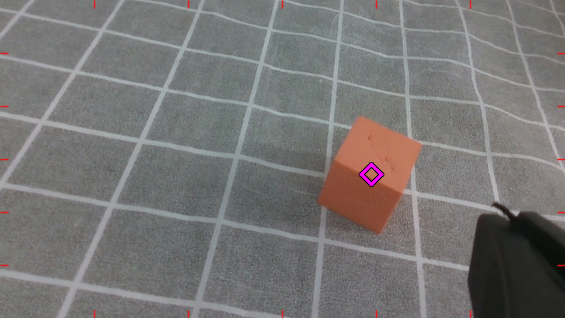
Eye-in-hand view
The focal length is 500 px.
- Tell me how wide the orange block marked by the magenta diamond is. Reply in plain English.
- Approximately 3.3 cm.
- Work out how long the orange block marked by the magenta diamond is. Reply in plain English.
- Around 4.7 cm long.
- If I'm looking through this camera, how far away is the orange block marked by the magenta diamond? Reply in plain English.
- About 21.7 cm from the camera.
